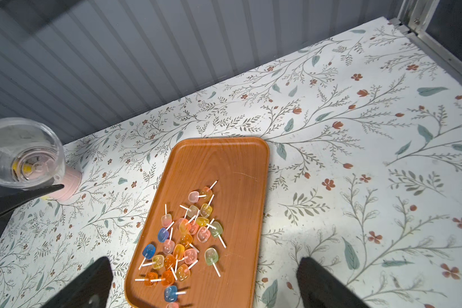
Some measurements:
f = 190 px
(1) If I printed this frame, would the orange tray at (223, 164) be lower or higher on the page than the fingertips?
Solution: higher
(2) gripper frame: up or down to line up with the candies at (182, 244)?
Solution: down
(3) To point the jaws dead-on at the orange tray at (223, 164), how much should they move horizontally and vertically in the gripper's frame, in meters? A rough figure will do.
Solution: 0.03 m to the right, 0.09 m down
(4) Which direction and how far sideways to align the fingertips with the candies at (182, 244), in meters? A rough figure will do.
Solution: 0.04 m to the left
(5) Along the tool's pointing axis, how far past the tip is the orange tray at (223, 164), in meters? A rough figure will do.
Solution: 0.27 m
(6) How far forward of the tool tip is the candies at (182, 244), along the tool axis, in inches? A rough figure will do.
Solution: 7 in
